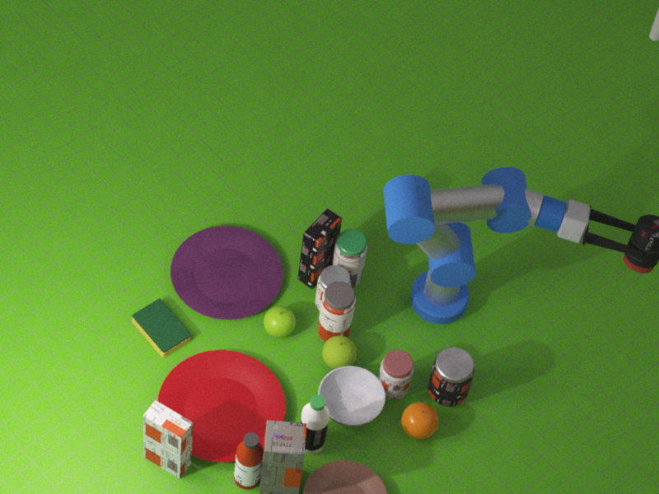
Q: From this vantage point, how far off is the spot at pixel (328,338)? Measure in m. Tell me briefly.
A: 3.78 m, roughly.
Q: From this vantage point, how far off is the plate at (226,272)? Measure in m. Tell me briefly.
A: 3.88 m, roughly.
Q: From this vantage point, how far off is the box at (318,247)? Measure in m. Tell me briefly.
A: 3.75 m, roughly.
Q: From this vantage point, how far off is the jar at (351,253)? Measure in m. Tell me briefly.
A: 3.77 m, roughly.
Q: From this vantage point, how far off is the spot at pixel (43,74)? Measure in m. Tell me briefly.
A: 4.15 m, roughly.
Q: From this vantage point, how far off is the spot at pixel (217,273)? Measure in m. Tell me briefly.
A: 3.87 m, roughly.
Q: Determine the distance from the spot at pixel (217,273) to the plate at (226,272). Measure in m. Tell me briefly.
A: About 0.02 m apart.
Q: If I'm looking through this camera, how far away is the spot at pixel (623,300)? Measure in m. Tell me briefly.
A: Around 3.93 m.
